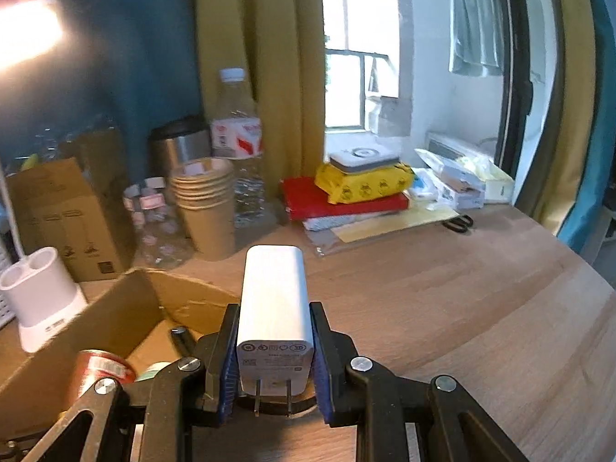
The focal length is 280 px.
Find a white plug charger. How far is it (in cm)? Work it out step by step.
Location: (274, 303)
Opposite edges: (237, 326), (311, 326)
Apparent size = 311 − 237 = 74 px
Real size ≈ 2.7 cm
Depth = focal length × real size ÷ apparent size = 280 × 2.7 ÷ 74 = 10.2 cm
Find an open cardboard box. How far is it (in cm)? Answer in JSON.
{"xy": [62, 340], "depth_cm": 16.7}
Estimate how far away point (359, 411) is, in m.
0.066
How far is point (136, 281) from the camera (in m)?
0.234
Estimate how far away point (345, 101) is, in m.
2.022
